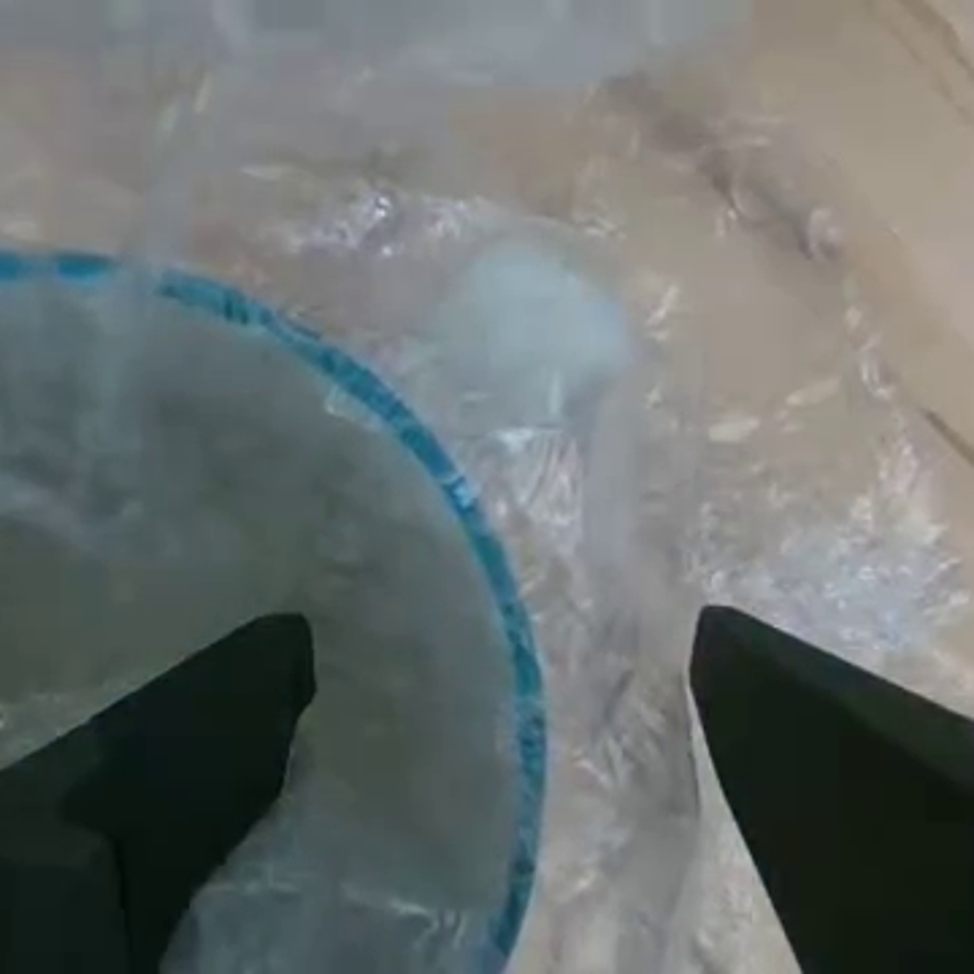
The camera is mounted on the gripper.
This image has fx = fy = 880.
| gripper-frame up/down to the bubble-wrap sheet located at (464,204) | Up: 0.047 meters |
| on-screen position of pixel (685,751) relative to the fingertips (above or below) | Below |
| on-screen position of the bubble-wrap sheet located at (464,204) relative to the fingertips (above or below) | Above |
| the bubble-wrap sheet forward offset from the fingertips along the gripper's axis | 0.101 meters |
